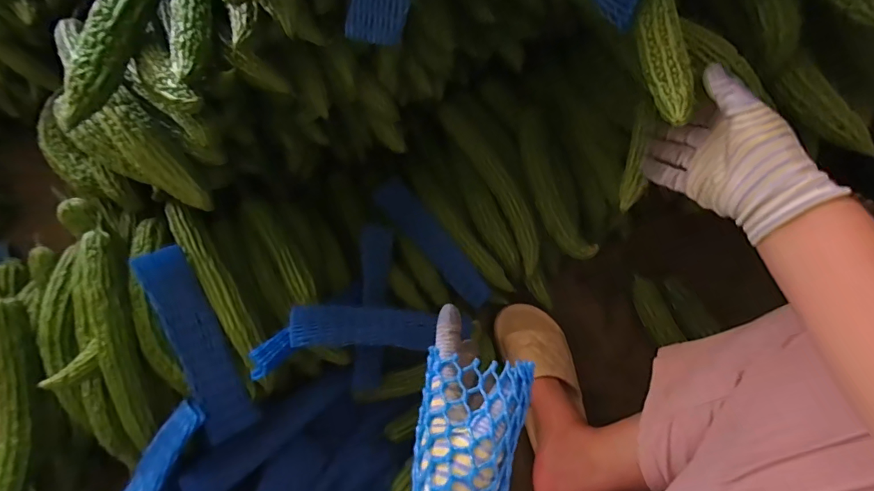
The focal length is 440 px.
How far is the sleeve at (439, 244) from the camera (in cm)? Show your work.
Edge pixels: (383, 185), (486, 302)
Physical size ≈ 24.3 cm
Apparent size = √((486 - 383)² + (302 - 185)²) = 156 px
Depth = focal length · physical size / apparent size = 440 · 24.3 / 156 = 68.5 cm
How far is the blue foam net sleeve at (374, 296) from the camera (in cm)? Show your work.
Edge pixels: (377, 224), (369, 389)
Physical size ≈ 24.0 cm
Apparent size = √((377 - 369)² + (389 - 224)²) = 165 px
Depth = focal length · physical size / apparent size = 440 · 24.0 / 165 = 64.0 cm
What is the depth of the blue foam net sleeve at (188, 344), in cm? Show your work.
Edge pixels: (155, 251), (237, 433)
Physical size ≈ 24.0 cm
Apparent size = √((237 - 155)² + (433 - 251)²) = 200 px
Depth = focal length · physical size / apparent size = 440 · 24.0 / 200 = 52.8 cm
